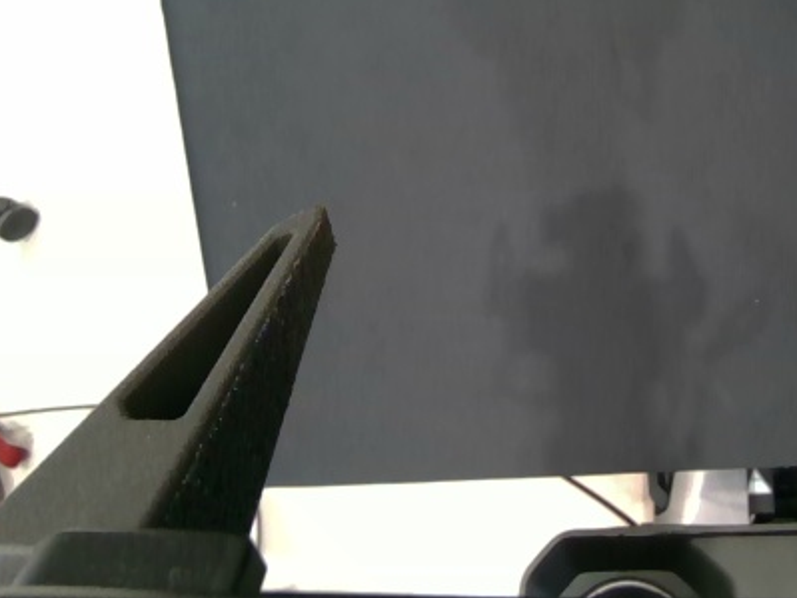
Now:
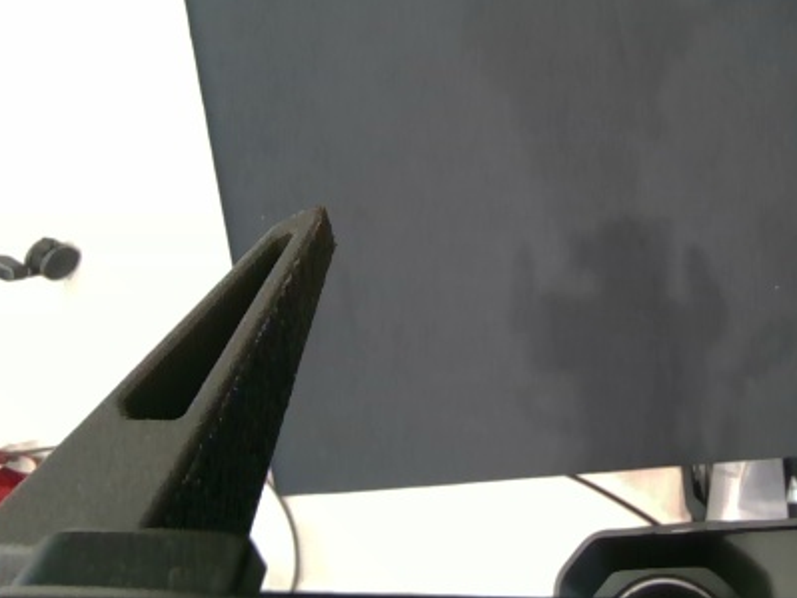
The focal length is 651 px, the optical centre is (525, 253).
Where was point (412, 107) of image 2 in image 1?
[396, 97]
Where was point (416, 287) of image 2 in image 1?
[393, 282]
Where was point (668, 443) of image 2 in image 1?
[640, 443]
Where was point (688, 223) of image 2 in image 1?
[673, 231]
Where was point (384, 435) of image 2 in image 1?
[355, 430]
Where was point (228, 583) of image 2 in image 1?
on the gripper
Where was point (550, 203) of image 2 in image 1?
[534, 203]
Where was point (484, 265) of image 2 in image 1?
[464, 263]
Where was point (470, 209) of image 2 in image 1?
[452, 205]
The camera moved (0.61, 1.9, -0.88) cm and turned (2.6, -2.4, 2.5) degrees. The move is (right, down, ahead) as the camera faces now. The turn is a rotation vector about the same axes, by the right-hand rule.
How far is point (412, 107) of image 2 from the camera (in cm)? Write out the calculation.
In image 1: (396, 97)
Lens distortion: small
With the camera's turn undone = (396, 97) rotated by (-2.6, 2.4, -2.5) degrees = (419, 134)
Shift in y = 134 - 107 = 27 px
Pixels from centre = 134 - 253 = -119 px
Depth = (focal length * move down - pixels from centre * move ahead) / shift = (651 * 1.9 - (-119) * (-0.88)) / 27 = (1236.9 - 104.72) / 27 = 1132.18 / 27 = 41.9 cm
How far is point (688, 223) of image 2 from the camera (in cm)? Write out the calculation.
In image 1: (673, 231)
Lens distortion: small
With the camera's turn undone = (673, 231) rotated by (-2.6, 2.4, -2.5) degrees = (701, 253)
Shift in y = 253 - 223 = 30 px
Pixels from centre = 253 - 253 = 0 px
Depth = (focal length * move down - pixels from centre * move ahead) / shift = (651 * 1.9 - 0 * (-0.88)) / 30 = (1236.9 - 0) / 30 = 1236.9 / 30 = 41.2 cm
